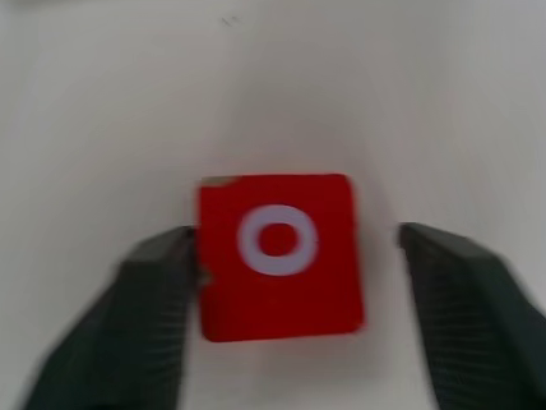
| depth at pixel (509, 299) | 7.0 cm |
| measured depth of pixel (194, 216) | 11.4 cm |
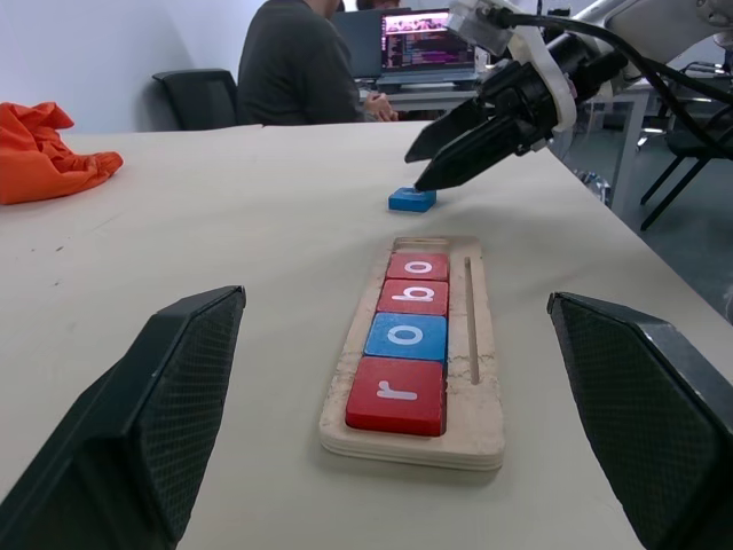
| depth at pixel (704, 376) | 6.3 cm |
| measured depth of pixel (549, 281) | 22.9 cm |
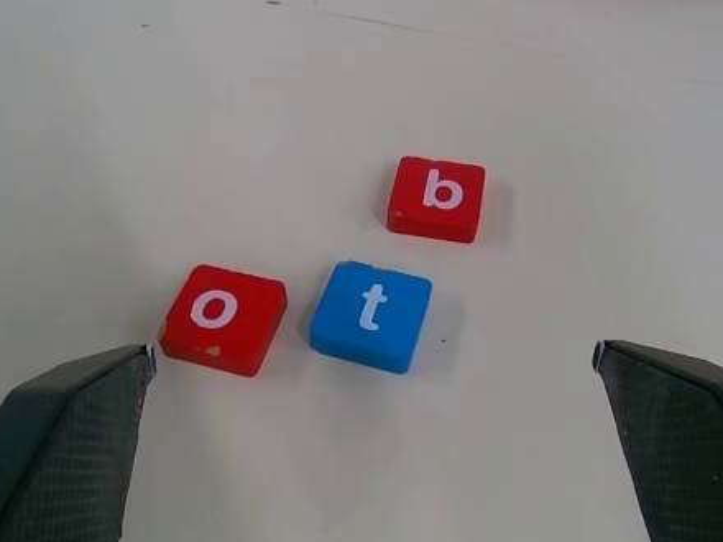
| depth at pixel (268, 311) | 20.1 cm |
| measured depth of pixel (666, 496) | 8.3 cm |
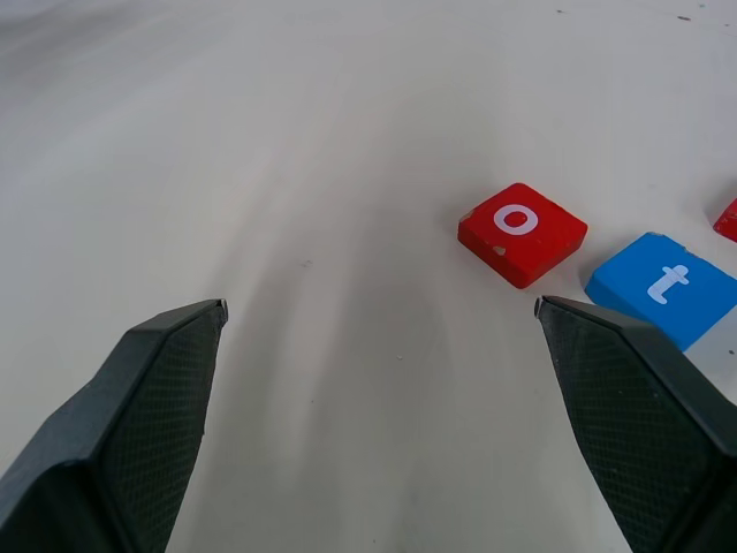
| depth at pixel (405, 224) | 17.3 cm |
| measured depth of pixel (684, 28) | 23.3 cm |
